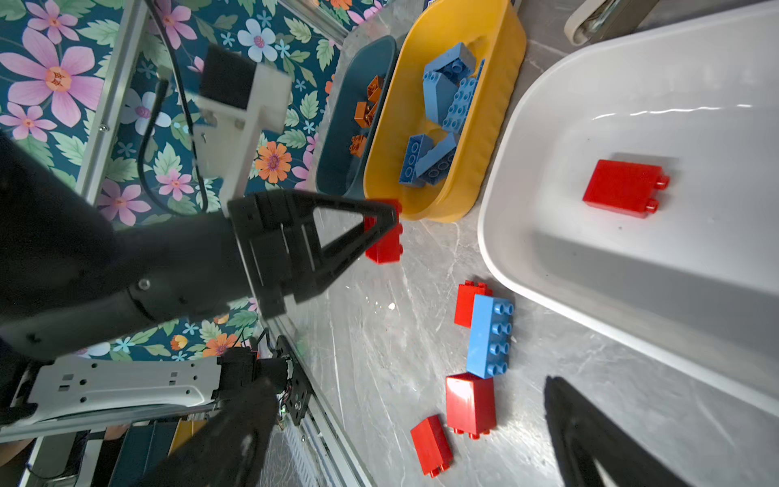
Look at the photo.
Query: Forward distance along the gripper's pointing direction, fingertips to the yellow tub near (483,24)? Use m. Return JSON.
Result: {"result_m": 0.309}
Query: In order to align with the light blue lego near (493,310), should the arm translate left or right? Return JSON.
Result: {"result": "right"}
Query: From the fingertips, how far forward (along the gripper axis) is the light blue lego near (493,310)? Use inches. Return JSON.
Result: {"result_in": 4.9}
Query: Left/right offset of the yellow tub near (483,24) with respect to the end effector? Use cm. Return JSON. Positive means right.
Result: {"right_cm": 8.8}
